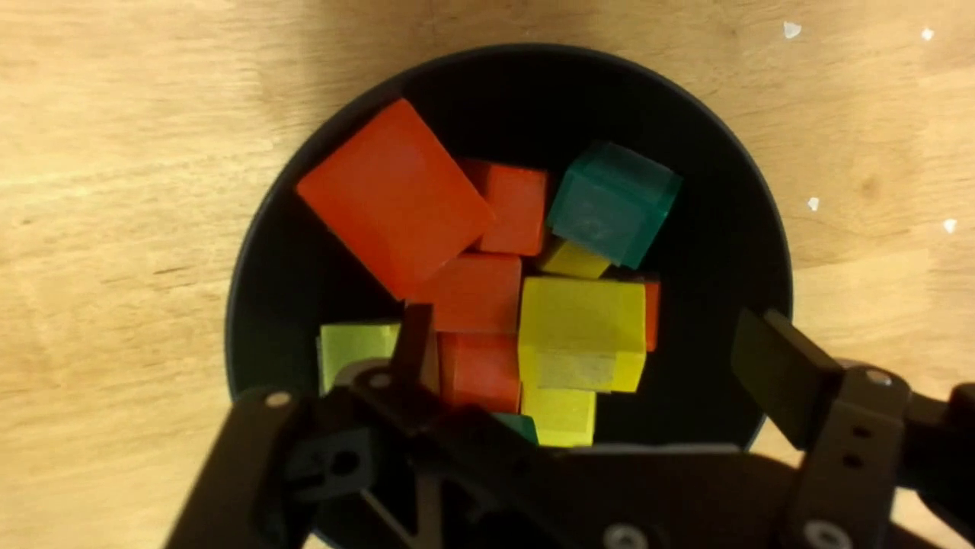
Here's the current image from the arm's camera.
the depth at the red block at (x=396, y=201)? Approximately 16.2 cm.
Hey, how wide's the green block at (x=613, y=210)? Close to 3.5 cm.
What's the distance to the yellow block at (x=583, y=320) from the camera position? I'd say 18.6 cm.
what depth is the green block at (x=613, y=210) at Maybe 18.1 cm.
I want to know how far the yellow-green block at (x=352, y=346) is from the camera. Roughly 19.1 cm.
